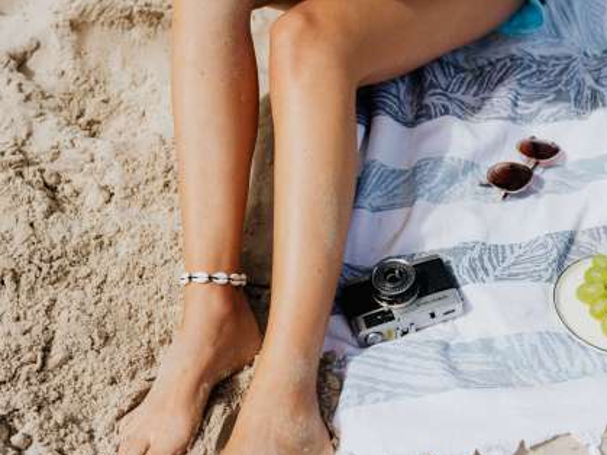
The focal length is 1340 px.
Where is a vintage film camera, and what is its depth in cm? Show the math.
Pixel: (400, 297)
Edge pixels: (345, 315), (457, 281)
Apparent size = √((457 - 345)² + (315 - 281)²) = 117 px
Actual size ≈ 11.6 cm
Depth = focal length · actual size / apparent size = 1340 · 11.6 / 117 = 132.9 cm
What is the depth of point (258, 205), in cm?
146.5
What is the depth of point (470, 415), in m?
1.269
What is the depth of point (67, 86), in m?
1.537
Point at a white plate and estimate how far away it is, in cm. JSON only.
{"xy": [591, 326], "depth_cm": 133.0}
